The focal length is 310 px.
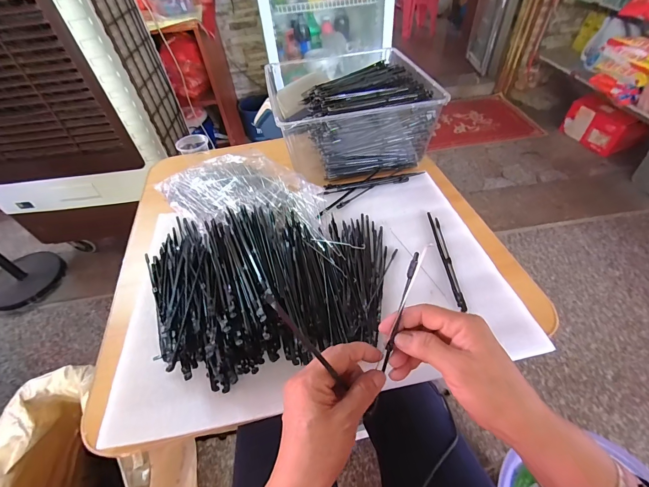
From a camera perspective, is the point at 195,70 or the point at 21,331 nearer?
the point at 21,331

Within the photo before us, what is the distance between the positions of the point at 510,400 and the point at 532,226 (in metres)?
1.52

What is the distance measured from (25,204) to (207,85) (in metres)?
0.91

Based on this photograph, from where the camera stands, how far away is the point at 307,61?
1611mm

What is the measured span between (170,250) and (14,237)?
177.5cm

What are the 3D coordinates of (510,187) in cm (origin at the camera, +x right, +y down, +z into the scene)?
(99.5, -29.8, 168.0)

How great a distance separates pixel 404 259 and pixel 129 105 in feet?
3.33

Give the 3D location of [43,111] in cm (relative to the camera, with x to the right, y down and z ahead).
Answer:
(-89.4, -41.9, 99.8)

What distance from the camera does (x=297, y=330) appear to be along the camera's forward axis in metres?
0.37

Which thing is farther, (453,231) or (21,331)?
(21,331)

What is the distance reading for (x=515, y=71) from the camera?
231.1 cm

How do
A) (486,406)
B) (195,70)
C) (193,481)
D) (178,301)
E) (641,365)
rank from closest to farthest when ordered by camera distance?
(486,406) → (178,301) → (193,481) → (641,365) → (195,70)

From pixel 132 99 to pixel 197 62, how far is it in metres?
0.62

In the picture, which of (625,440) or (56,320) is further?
(56,320)

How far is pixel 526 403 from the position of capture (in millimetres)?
227

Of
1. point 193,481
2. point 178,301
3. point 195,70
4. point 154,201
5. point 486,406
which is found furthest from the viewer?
point 195,70

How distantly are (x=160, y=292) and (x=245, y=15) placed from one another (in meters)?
1.93

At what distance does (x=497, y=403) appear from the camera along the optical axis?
0.750ft

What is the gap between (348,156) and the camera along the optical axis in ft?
1.92

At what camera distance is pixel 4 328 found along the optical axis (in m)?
1.27

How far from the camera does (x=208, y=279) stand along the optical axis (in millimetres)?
410

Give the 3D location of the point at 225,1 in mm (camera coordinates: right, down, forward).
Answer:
(-539, -1325, 1714)

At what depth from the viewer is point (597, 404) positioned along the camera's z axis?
0.97 metres
